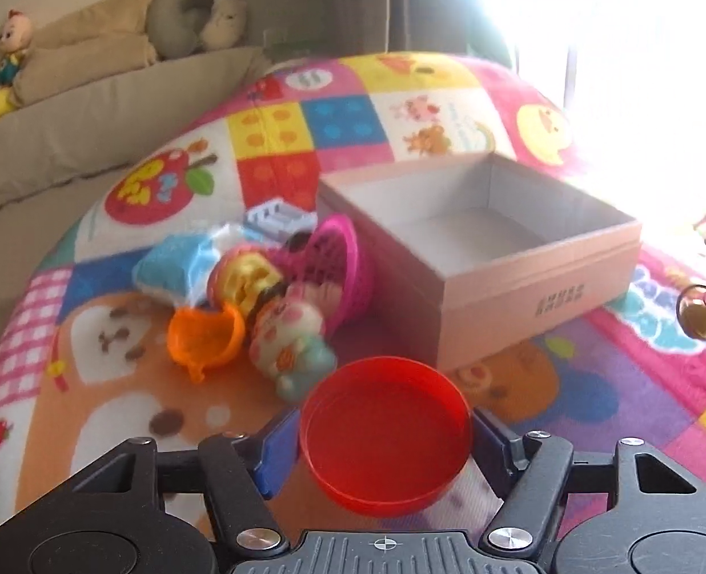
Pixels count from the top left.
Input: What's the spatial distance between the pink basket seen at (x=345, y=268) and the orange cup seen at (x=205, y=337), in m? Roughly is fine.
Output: Roughly 0.10 m in a straight line.
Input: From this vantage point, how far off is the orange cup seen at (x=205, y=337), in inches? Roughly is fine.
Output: The depth is 11 in.
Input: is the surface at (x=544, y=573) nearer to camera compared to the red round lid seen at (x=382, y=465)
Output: Yes.
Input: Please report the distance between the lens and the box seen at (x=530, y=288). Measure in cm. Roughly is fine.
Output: It's 25 cm away.
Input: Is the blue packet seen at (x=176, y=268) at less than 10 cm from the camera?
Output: No.
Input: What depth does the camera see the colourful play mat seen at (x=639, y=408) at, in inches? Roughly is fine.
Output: The camera is 8 in from the colourful play mat seen at (x=639, y=408).
